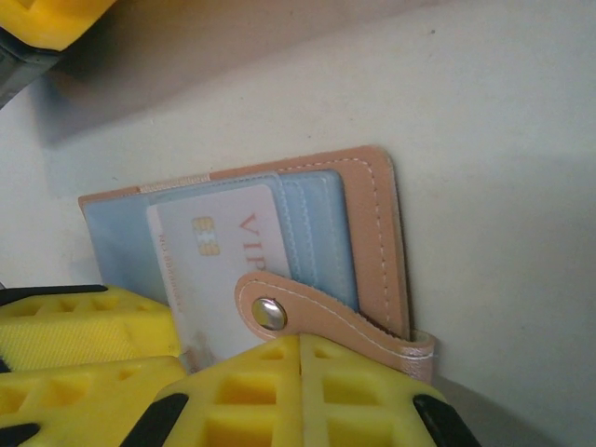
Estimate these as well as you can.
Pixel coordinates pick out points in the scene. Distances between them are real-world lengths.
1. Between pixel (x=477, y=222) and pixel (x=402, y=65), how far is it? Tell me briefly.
Roughly 3.2 cm in a straight line.
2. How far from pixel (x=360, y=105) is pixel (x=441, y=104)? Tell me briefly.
Roughly 1.7 cm in a straight line.
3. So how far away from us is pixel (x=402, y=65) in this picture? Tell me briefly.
Around 6.8 cm.
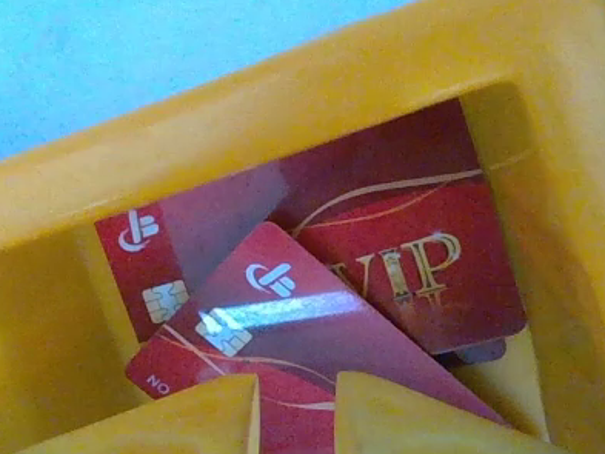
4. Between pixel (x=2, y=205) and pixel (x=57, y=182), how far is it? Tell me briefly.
Roughly 0.8 cm in a straight line.
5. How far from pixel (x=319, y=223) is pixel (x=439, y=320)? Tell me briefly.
Roughly 3.3 cm in a straight line.
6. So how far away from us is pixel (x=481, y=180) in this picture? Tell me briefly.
Around 12.1 cm.
